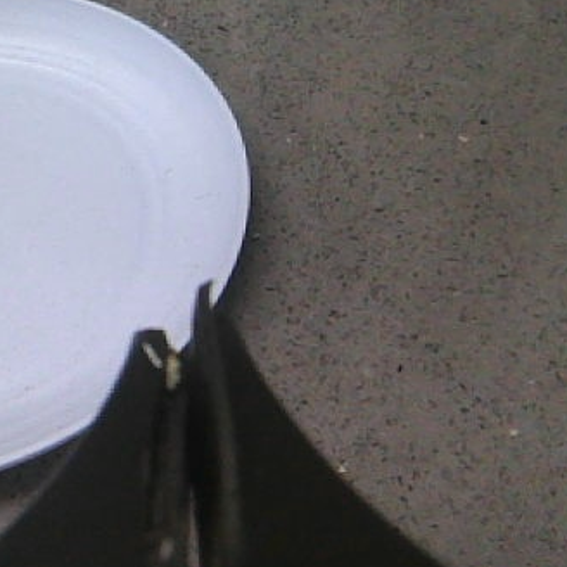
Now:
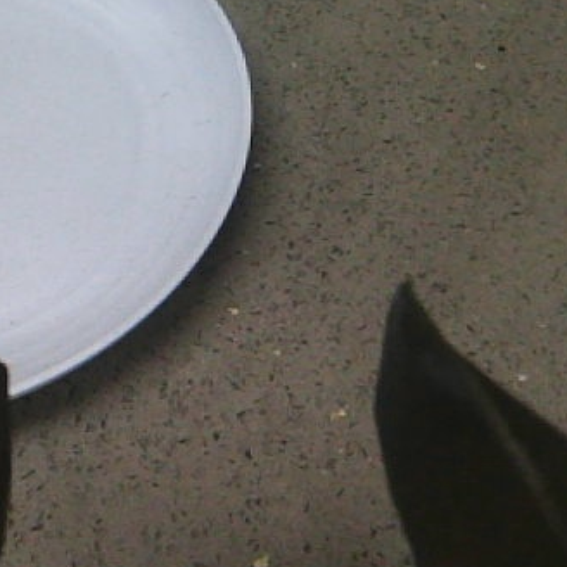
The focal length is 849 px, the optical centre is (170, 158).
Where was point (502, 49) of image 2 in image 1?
[483, 122]
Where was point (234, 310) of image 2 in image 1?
hidden
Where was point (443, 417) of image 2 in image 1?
on the gripper
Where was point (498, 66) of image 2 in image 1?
[481, 138]
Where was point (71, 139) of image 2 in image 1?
[81, 214]
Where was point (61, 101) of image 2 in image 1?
[71, 178]
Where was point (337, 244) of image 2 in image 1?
[334, 308]
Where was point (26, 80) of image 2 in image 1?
[39, 160]
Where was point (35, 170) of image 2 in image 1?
[48, 243]
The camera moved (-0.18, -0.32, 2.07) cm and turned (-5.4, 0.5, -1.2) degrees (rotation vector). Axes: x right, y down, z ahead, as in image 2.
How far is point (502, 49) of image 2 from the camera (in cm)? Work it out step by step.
In image 1: (483, 122)
Lens distortion: small
Corrected for the turn = (483, 122) rotated by (5.4, -0.5, 1.2) degrees = (479, 48)
Parallax in x = 479 - 502 = -23 px
Pixels from centre = 479 - 170 = 309 px
Depth = (focal length * move right - pixels from centre * move ahead) / parallax = (849 * (-0.18) - 309 * 2.07) / (-23) = (-152.82 - 639.63) / (-23) = -792.45 / (-23) = 34.5 cm
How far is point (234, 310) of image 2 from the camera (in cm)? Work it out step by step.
In image 1: hidden, so can't triangulate
Depth ≈ 27.0 cm
